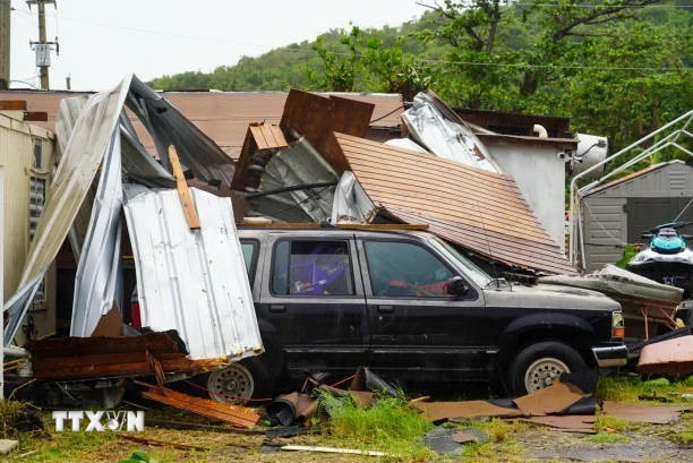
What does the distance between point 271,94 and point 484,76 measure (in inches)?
797

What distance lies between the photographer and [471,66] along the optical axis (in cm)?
3591

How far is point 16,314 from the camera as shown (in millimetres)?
8945

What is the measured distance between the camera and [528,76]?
3672 cm

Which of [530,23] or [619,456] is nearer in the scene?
[619,456]

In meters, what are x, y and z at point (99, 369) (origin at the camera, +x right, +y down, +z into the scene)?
(-2.03, 1.14, 8.38)

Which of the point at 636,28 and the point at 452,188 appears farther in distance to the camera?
the point at 636,28

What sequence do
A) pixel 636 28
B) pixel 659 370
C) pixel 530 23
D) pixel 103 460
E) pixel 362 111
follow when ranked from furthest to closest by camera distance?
pixel 530 23, pixel 636 28, pixel 362 111, pixel 659 370, pixel 103 460

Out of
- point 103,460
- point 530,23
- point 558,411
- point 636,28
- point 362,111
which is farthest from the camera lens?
point 530,23

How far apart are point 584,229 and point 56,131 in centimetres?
1318

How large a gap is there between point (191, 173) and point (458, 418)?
537cm

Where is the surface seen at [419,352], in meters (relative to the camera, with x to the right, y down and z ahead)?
(0.67, 1.11, 9.34)

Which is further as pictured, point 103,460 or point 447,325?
point 447,325

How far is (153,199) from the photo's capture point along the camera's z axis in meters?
9.68

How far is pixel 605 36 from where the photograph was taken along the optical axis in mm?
39219

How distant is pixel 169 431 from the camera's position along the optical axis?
8.23 meters

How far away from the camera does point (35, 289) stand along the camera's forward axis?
9164 mm

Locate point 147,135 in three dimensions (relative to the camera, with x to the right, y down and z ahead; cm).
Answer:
(-284, -137, 1456)

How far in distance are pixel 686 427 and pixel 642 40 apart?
105 feet

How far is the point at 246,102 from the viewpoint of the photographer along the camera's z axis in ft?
54.7

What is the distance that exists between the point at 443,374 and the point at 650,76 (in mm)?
30815

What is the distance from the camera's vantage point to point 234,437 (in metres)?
8.09

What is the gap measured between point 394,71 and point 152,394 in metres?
15.0
